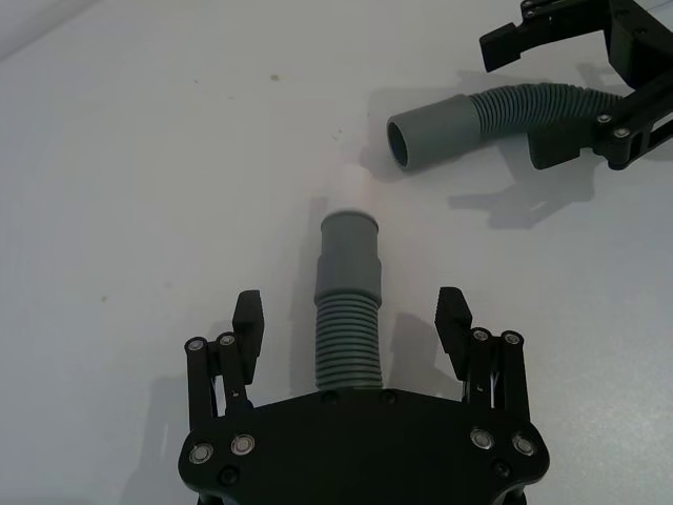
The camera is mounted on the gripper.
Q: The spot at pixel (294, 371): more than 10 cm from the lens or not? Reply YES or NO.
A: YES
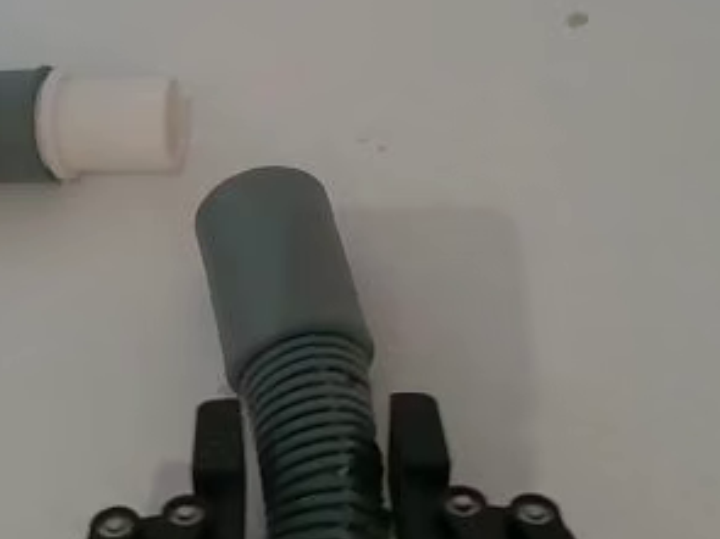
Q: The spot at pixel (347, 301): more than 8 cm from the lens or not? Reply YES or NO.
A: YES
